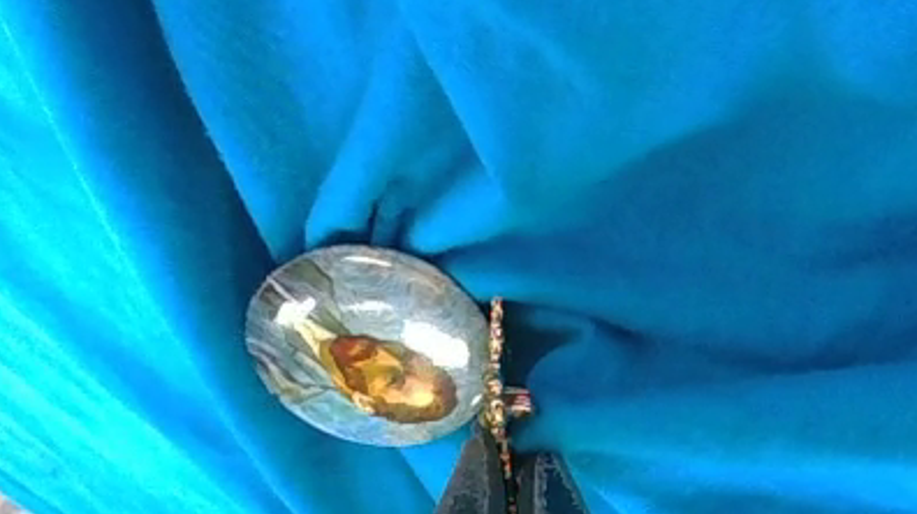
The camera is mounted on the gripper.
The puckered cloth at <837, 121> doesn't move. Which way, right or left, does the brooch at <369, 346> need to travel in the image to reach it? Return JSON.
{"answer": "right"}

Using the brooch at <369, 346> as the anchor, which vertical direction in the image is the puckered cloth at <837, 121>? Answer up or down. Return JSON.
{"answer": "up"}

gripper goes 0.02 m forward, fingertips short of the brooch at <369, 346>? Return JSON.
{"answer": false}

